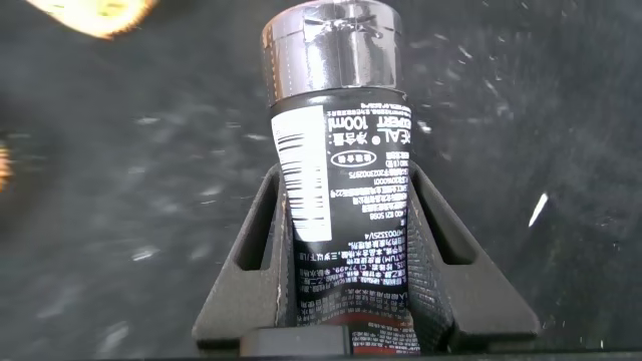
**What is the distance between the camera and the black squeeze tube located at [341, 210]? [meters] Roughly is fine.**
0.09 meters

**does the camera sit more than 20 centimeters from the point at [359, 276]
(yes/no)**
No

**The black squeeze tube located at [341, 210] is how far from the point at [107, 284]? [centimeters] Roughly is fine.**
15 centimeters

